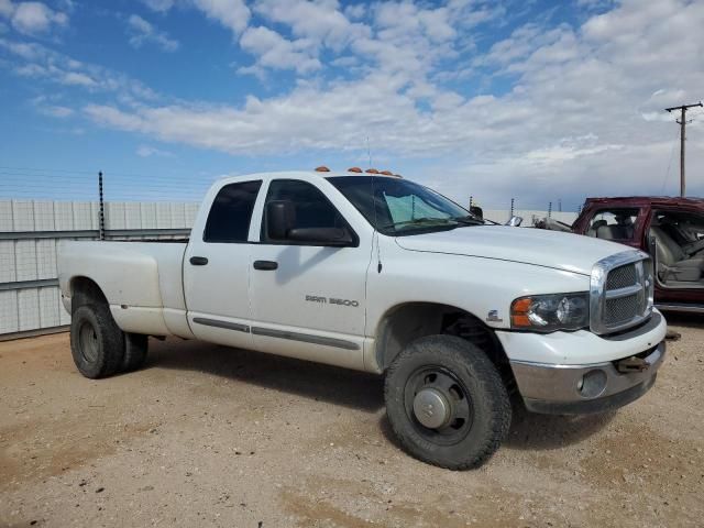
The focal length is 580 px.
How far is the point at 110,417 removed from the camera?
15.7 ft

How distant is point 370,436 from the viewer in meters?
4.20

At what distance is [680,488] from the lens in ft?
11.0

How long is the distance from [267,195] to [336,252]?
1.01 meters

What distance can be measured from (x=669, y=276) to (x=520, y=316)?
19.1ft

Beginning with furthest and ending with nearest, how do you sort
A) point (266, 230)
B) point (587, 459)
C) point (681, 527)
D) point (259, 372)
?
point (259, 372), point (266, 230), point (587, 459), point (681, 527)

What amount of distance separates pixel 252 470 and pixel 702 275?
6.87 meters

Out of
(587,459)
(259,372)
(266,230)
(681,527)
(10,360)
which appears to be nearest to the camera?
(681,527)

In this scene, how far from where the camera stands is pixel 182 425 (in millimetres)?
4523

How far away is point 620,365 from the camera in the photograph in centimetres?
335

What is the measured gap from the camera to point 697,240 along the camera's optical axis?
848cm

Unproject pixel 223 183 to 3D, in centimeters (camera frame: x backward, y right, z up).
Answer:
(-518, -114, 72)

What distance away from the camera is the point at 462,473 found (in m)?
3.57

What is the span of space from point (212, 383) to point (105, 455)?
1.76 metres

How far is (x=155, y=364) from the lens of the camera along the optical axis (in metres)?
6.54

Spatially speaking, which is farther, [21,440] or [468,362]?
[21,440]

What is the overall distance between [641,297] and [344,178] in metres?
2.27

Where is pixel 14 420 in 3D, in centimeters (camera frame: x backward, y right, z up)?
(-483, -279, -130)

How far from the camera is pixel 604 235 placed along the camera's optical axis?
8.26 metres

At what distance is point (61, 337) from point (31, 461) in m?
5.37

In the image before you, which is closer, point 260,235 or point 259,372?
point 260,235

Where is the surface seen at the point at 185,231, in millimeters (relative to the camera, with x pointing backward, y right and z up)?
(-10531, -3008, 586)

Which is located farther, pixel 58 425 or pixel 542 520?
pixel 58 425
